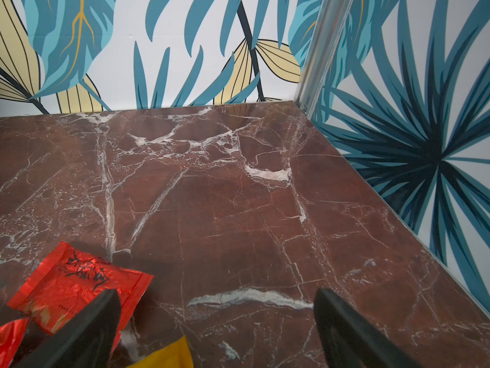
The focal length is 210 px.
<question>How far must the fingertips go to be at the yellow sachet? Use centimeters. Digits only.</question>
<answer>7.4</answer>
